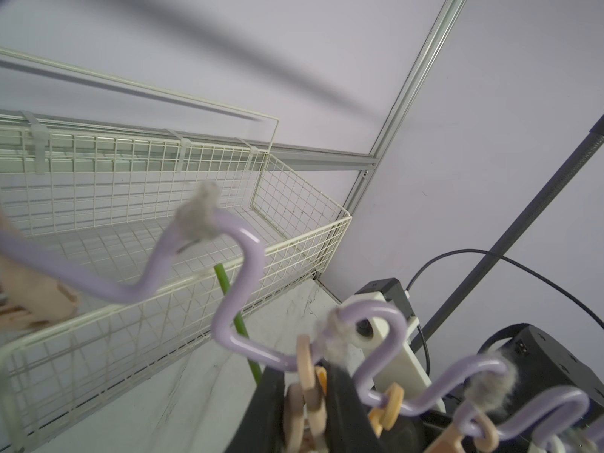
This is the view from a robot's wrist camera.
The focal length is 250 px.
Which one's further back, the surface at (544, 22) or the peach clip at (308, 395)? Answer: the surface at (544, 22)
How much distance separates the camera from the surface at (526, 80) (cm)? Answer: 49.7 centimeters
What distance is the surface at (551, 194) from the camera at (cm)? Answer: 29.8 centimeters
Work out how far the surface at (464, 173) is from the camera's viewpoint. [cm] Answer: 58.7 centimeters
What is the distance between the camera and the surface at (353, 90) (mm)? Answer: 468 millimeters
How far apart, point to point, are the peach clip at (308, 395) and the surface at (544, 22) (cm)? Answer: 73.0 centimeters
